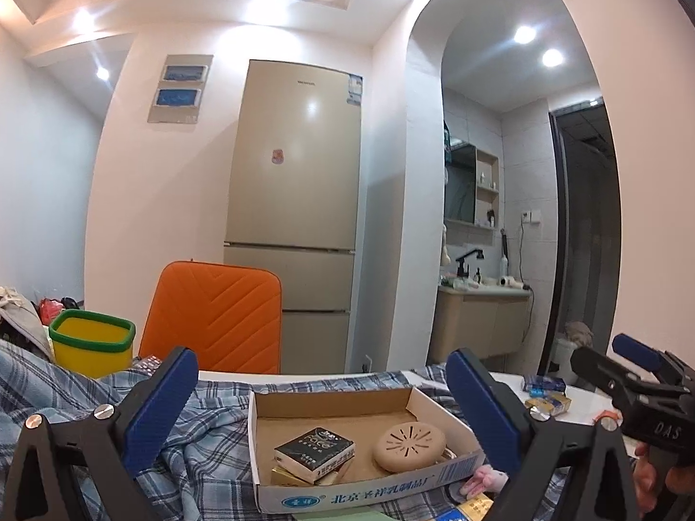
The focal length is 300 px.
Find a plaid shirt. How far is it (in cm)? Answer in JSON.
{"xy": [196, 485], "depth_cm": 19.4}
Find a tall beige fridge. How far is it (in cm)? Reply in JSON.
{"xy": [292, 205], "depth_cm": 112.5}
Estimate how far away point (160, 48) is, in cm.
134.2
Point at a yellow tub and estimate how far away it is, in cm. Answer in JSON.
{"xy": [93, 344], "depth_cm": 29.9}
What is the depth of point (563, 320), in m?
1.72
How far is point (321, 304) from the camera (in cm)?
117.5
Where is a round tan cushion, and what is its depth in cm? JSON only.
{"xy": [410, 446], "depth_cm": 26.9}
